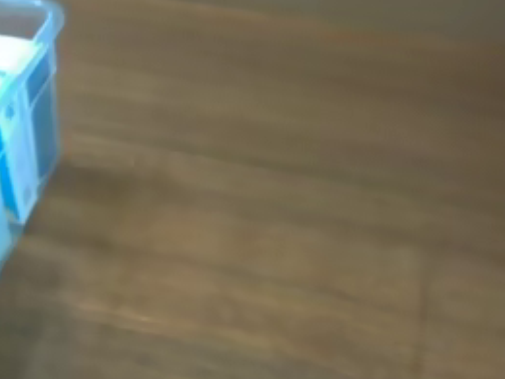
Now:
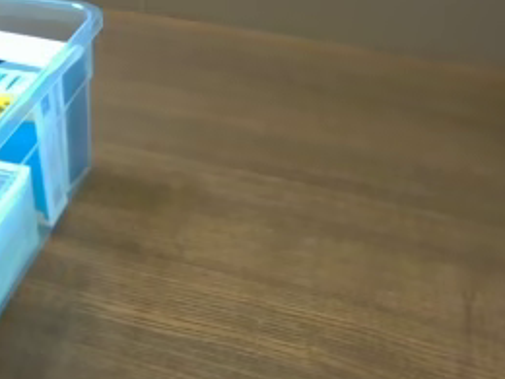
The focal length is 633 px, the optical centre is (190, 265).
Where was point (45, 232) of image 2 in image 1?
[17, 230]
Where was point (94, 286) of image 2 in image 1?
[66, 284]
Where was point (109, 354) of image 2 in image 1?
[82, 352]
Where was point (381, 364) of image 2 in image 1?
[340, 352]
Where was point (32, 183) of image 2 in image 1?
[0, 187]
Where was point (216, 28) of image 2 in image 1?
[182, 4]
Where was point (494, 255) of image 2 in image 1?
[450, 238]
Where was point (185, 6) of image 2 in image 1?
out of view
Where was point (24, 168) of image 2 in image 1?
out of view
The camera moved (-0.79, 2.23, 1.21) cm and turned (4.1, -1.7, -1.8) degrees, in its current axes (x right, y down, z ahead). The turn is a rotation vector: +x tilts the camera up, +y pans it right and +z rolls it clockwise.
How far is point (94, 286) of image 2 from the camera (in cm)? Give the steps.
Match in image 1: (66, 284)
Lens distortion: small
Without the rotation = (66, 284) rotated by (-4.1, 1.7, 1.8) degrees = (84, 326)
Shift in y = 326 - 286 = 40 px
Pixels from centre = 326 - 265 = 61 px
Depth = (focal length * move down - pixels from centre * move ahead) / shift = (633 * 2.23 - 61 * 1.21) / 40 = (1411.59 - 73.81) / 40 = 1337.78 / 40 = 33.4 cm
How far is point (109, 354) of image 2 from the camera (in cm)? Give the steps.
Match in image 1: (82, 352)
Lens distortion: small
Without the rotation = (82, 352) rotated by (-4.1, 1.7, 1.8) degrees = (97, 395)
Shift in y = 395 - 354 = 41 px
Pixels from centre = 395 - 265 = 130 px
Depth = (focal length * move down - pixels from centre * move ahead) / shift = (633 * 2.23 - 130 * 1.21) / 41 = (1411.59 - 157.3) / 41 = 1254.29 / 41 = 30.6 cm
